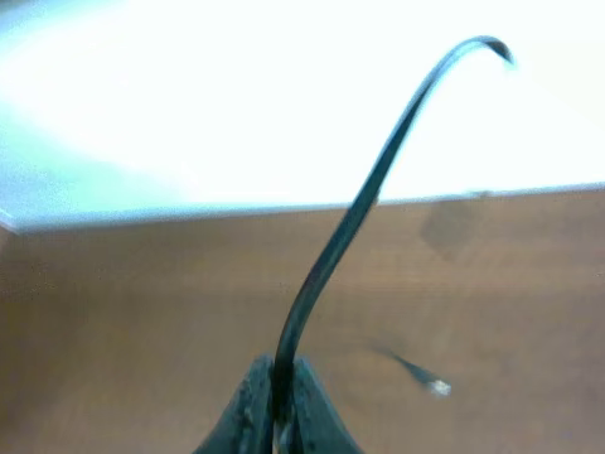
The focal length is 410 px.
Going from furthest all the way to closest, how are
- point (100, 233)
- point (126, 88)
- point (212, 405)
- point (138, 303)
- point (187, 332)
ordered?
point (100, 233), point (138, 303), point (187, 332), point (212, 405), point (126, 88)

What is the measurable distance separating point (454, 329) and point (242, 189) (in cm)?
37.0

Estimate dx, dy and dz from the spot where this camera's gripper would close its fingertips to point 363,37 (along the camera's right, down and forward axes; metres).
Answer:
(0.064, -0.222, 0.310)

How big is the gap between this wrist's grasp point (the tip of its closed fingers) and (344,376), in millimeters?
451

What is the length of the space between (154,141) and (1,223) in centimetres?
55.9

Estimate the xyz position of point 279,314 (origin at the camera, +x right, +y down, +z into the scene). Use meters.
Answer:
(-0.034, 0.126, 0.586)

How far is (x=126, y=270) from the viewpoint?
72.4 centimetres

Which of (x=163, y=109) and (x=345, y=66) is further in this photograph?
(x=163, y=109)

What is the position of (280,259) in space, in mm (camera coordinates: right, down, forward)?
(-35, 50, 635)

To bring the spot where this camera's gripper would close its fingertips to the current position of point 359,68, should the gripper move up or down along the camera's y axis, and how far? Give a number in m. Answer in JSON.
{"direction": "up", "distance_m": 0.203}

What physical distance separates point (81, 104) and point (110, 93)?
0.182ft

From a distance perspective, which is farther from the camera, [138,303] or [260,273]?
[138,303]

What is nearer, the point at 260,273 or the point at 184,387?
the point at 184,387

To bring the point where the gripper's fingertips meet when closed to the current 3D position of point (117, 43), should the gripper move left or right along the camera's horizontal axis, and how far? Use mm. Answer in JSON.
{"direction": "left", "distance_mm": 201}

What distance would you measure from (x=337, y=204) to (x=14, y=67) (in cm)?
47.3

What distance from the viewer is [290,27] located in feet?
1.33

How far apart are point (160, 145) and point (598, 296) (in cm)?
58.7

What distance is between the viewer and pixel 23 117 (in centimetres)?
57.0

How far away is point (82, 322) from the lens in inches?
27.32

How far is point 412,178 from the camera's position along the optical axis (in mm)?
580

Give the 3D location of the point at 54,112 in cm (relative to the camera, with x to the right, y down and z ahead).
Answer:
(-34.4, -15.8, 55.1)

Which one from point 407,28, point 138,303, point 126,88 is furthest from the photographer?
point 138,303

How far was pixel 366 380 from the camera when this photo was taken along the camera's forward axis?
505 millimetres

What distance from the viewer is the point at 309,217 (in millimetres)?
658

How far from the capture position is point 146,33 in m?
0.43

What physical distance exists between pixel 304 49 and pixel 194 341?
43.1cm

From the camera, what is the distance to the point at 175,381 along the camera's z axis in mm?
582
